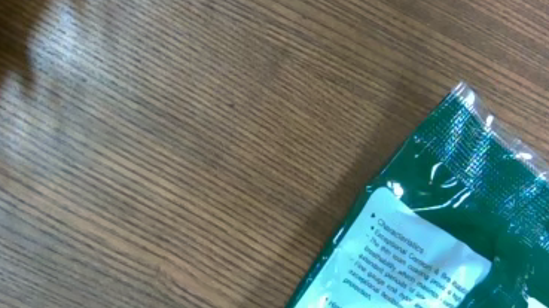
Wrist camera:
Input: How far is the spot at 188,49 from where the picture was taken (centimeters)?
Output: 17.8 cm
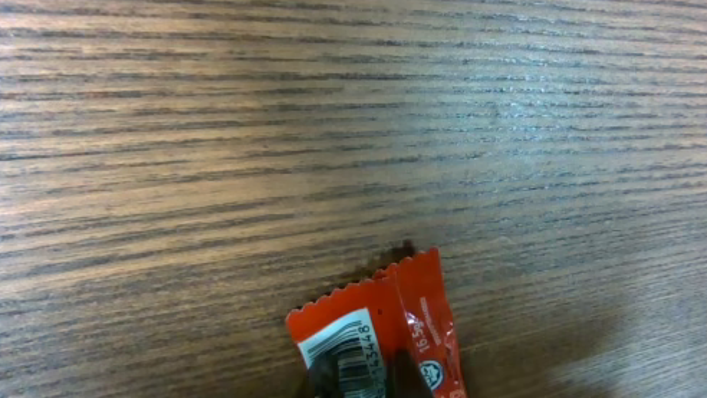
Input: How far is the spot at 703,199 from where the picture was taken (centimeters)?
Output: 13.3 cm
